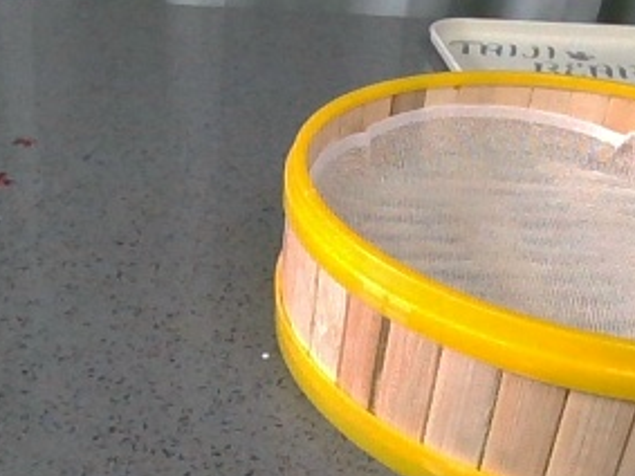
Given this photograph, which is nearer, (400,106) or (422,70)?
(400,106)

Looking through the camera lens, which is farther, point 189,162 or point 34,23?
point 34,23

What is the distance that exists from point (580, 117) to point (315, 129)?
14.5cm

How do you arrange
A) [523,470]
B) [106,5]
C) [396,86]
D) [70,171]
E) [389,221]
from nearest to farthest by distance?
[523,470] < [389,221] < [396,86] < [70,171] < [106,5]

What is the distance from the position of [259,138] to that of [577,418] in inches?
11.91

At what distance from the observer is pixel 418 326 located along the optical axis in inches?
9.91

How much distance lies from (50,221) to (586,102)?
0.25m

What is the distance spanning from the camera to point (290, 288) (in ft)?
1.01

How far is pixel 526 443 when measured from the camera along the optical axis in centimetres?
25.0

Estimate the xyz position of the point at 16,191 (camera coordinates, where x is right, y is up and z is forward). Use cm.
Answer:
(-14.5, 2.2, 42.6)

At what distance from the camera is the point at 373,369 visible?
0.887ft

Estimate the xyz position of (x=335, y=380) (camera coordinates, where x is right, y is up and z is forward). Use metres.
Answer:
(0.005, -0.046, 0.286)

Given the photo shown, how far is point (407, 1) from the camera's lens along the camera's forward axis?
29.14 inches

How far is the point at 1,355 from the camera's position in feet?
1.02

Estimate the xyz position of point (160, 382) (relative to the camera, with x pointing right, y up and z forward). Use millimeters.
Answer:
(-54, -50, 305)

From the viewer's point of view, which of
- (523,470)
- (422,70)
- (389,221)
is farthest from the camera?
(422,70)

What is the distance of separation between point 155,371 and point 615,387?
155mm

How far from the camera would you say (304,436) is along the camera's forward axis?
11.32 inches

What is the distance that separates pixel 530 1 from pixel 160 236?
1.550 ft

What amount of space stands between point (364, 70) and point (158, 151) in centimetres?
21.0

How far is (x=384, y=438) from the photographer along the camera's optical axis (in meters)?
0.27

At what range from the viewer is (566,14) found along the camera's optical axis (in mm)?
746

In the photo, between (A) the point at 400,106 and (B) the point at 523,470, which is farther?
(A) the point at 400,106
